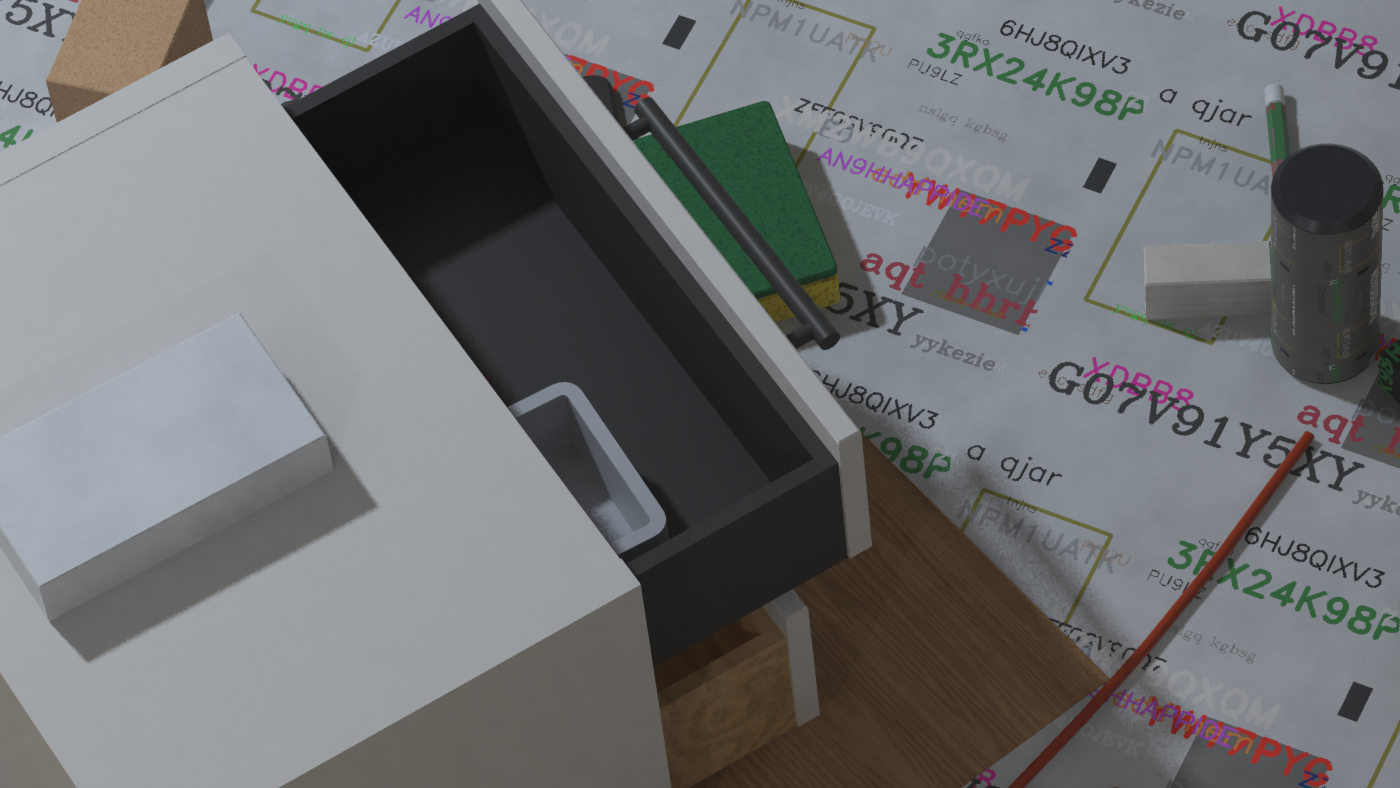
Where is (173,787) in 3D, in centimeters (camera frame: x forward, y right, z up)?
(274.3, -22.7, -16.9)

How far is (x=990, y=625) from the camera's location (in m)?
3.049

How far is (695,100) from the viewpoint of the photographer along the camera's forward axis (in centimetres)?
323.9

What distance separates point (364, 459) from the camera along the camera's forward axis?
2.831m

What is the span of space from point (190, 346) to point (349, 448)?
84 mm

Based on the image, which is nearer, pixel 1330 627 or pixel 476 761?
pixel 476 761

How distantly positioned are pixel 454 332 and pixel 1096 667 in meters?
0.345

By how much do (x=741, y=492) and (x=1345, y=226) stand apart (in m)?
0.318

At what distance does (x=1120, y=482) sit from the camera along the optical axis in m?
3.090

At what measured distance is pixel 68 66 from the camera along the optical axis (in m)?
3.158

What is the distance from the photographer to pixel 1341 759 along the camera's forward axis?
2.994 m

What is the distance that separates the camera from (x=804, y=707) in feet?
9.820

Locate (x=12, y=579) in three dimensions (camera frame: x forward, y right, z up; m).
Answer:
(2.809, -0.303, -0.082)

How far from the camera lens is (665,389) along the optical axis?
2976mm

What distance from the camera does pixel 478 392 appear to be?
2847mm

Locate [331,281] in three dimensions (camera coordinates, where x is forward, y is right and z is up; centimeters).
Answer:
(288.7, -16.7, 5.1)

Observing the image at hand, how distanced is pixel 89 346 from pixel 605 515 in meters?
0.252

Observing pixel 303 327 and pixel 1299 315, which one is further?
pixel 1299 315

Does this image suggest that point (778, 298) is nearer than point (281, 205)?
No

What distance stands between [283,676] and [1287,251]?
563mm

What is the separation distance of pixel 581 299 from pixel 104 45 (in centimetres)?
31.3
